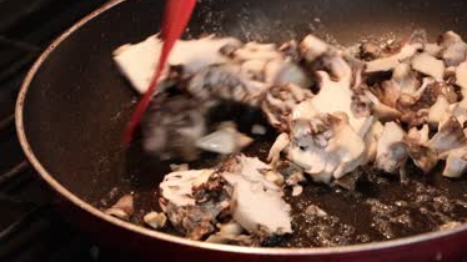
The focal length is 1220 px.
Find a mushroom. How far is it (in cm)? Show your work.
Location: (179, 55)
Endpoints: (117, 65), (240, 45)
Size in the image = √((240 − 117)² + (65 − 45)²) = 125 px
Actual size ≈ 6.5 cm
Distance from the camera = focal length × actual size / size in the image = 1220 × 6.5 / 125 = 63.4 cm
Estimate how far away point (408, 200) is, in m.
0.58
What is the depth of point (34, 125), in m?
0.59
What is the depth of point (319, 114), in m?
0.60
